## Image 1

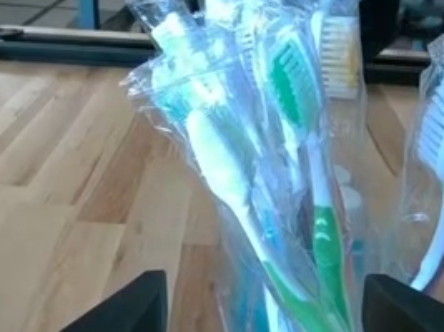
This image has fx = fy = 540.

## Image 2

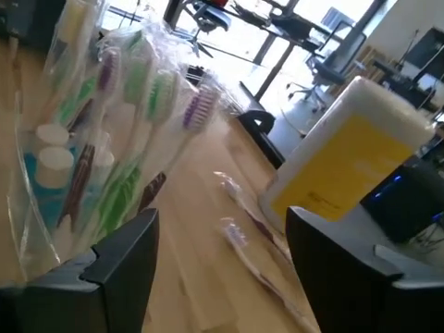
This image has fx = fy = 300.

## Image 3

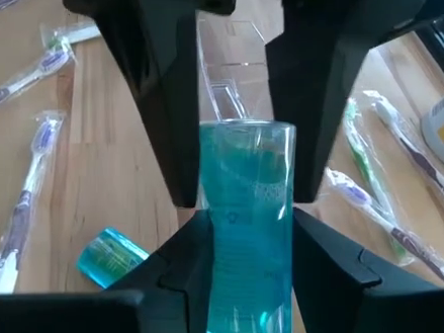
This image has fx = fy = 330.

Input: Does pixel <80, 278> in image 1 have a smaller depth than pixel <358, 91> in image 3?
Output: yep
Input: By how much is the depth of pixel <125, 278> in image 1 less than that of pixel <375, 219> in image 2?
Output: 261.1 cm
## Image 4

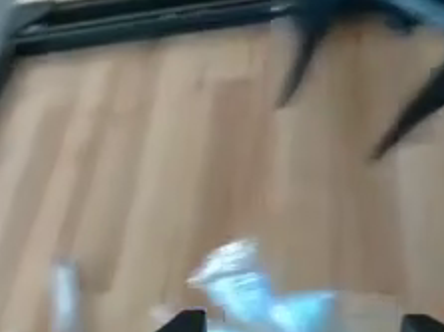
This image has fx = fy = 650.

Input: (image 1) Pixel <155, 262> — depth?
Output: 33.5 cm
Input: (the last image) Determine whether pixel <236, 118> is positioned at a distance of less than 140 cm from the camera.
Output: yep
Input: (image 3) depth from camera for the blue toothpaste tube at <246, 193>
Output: 8.8 cm
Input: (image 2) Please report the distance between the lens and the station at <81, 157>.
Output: 19.4 cm
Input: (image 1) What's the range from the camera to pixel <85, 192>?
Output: 40.4 cm
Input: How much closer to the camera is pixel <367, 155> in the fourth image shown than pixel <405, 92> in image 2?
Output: 254.9 cm
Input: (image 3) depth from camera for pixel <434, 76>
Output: 45.7 cm
